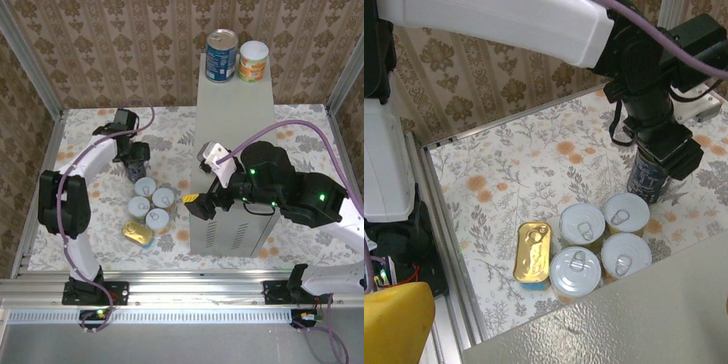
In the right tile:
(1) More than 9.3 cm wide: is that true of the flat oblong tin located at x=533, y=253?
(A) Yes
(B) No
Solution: (B)
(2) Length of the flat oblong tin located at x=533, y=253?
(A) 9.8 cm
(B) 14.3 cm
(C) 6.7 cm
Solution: (A)
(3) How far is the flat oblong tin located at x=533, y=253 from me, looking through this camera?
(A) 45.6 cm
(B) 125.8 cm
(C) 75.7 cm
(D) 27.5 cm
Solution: (A)
